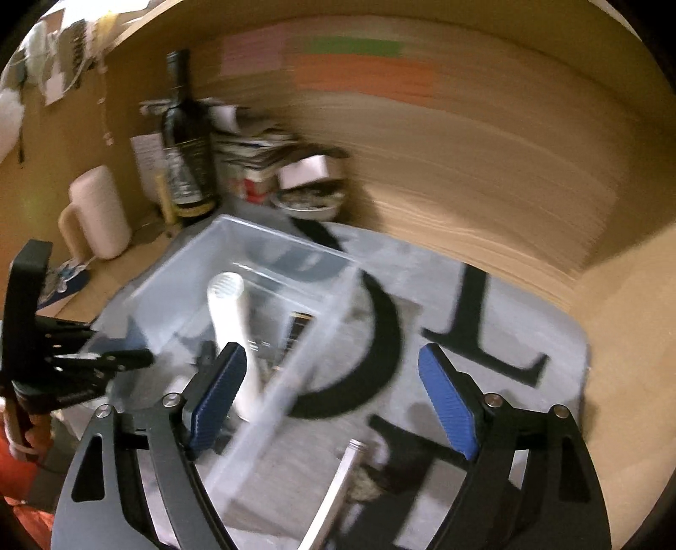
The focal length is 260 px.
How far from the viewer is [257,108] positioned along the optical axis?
0.379m

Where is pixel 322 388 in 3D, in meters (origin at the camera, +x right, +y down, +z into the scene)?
(-0.008, 0.096, 0.219)

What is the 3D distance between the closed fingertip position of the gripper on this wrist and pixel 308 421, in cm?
10.7

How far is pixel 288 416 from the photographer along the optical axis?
0.197 meters

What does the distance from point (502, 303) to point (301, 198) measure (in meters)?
0.314

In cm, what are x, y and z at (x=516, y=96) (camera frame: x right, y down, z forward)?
(23.2, -23.1, 20.1)

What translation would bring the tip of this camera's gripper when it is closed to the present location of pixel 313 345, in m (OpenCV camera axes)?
(-0.015, 0.015, 0.073)

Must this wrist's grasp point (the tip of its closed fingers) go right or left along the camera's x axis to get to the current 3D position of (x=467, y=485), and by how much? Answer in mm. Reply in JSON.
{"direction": "right", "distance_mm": 32}

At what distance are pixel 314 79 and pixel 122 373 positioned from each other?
463 mm

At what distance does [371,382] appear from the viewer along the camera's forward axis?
0.738ft

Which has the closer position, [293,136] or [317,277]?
[317,277]

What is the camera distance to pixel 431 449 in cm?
17.7

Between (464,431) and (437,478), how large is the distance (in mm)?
157

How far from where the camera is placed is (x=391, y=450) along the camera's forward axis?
179 millimetres

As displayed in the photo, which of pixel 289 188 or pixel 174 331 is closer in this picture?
pixel 174 331

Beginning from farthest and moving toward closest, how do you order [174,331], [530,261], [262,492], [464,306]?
[530,261] → [464,306] → [174,331] → [262,492]

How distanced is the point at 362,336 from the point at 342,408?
0.079m

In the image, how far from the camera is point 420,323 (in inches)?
10.82

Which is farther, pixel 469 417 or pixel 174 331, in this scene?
pixel 174 331

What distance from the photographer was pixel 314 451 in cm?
17.7

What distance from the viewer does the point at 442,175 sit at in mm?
328

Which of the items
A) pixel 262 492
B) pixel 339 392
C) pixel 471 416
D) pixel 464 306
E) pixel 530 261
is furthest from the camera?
pixel 530 261

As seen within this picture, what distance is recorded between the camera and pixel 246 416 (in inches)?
7.06

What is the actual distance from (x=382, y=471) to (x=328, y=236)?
0.293 m

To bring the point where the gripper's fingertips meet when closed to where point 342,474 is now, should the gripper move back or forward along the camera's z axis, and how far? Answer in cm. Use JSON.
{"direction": "forward", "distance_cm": 2.5}

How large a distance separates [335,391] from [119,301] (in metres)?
0.297

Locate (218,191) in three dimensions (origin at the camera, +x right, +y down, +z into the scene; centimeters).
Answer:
(-17.1, -13.4, 35.3)
